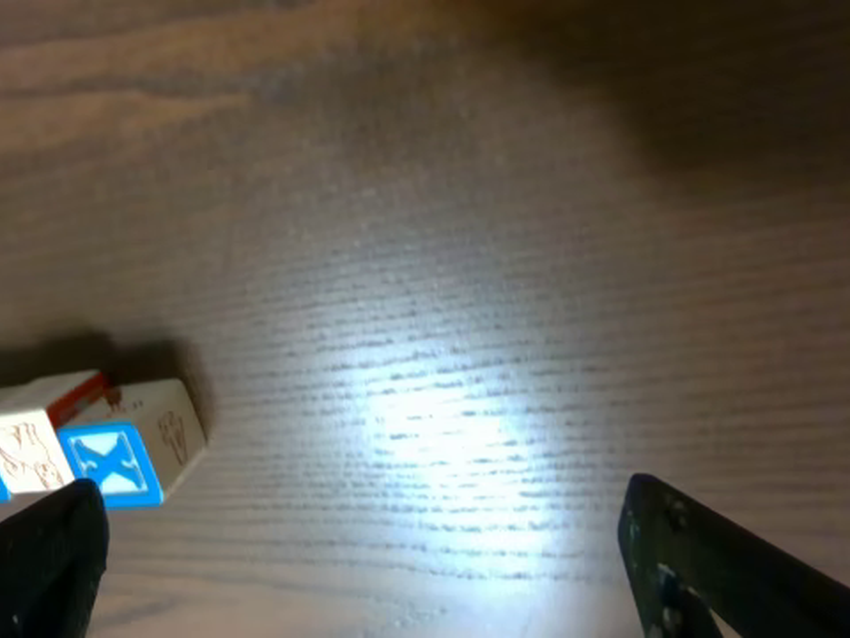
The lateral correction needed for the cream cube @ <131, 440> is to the left.
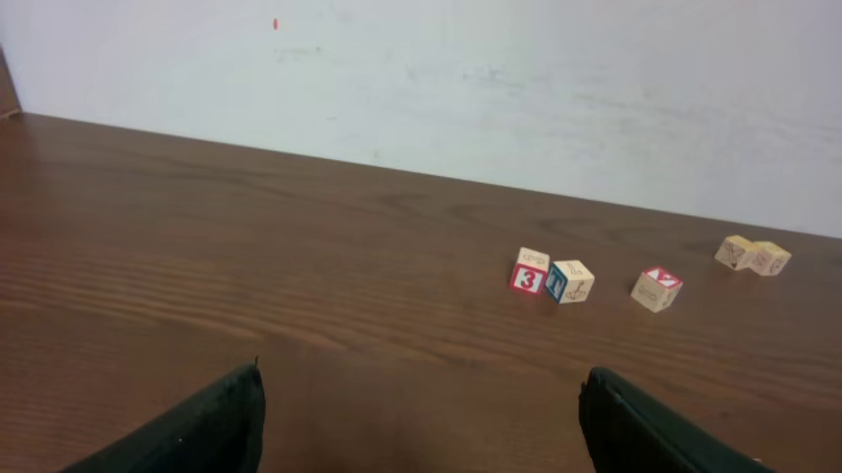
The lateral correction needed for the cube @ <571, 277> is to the right.
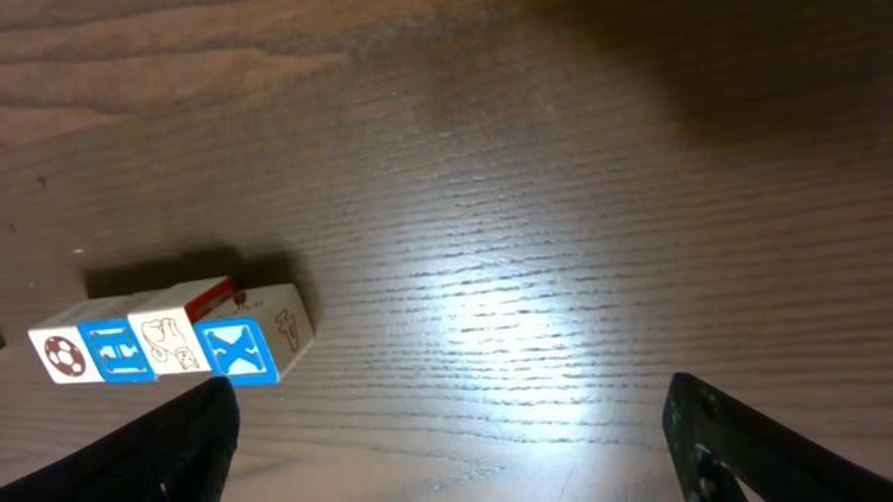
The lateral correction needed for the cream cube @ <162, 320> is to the left.
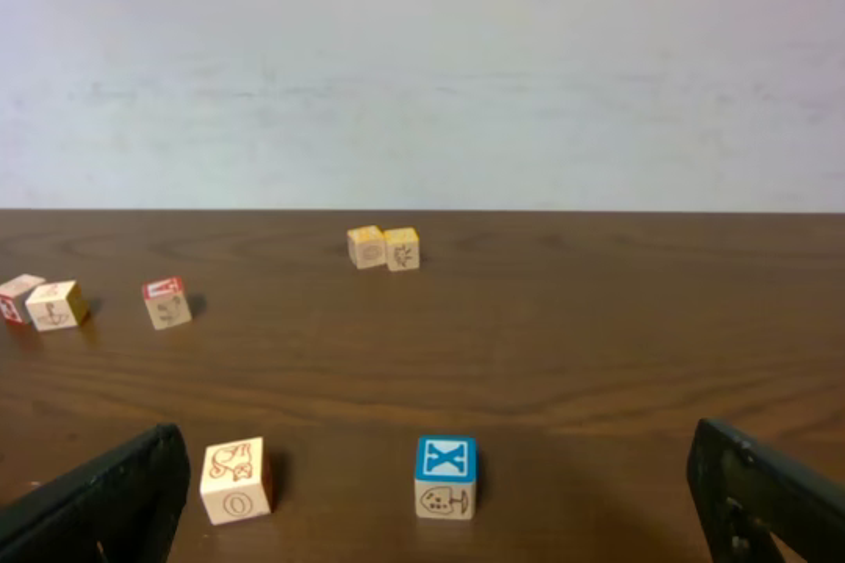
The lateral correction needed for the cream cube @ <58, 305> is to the left.
